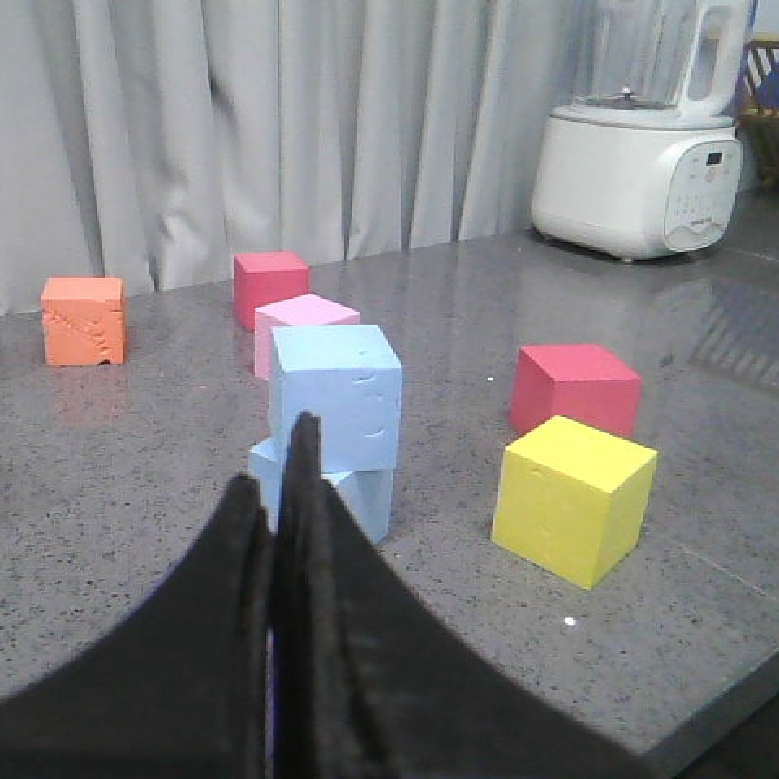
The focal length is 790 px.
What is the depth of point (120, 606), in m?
0.403
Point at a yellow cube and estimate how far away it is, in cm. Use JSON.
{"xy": [573, 479], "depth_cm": 41.3}
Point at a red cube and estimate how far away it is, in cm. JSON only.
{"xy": [581, 382], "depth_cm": 52.6}
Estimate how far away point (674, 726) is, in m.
0.346
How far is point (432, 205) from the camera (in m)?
1.041
